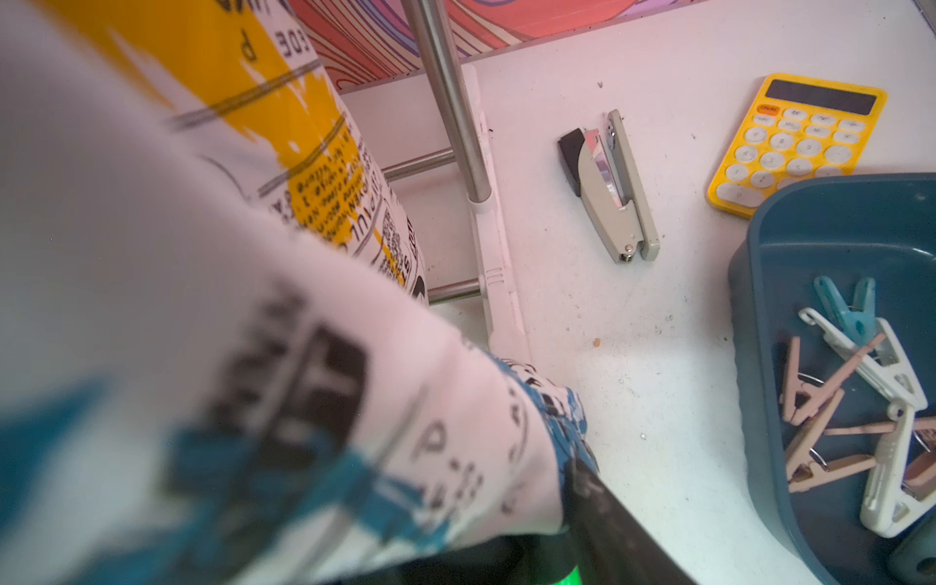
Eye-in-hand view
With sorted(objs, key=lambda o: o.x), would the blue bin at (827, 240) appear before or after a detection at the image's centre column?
after
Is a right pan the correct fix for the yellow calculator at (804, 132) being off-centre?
yes
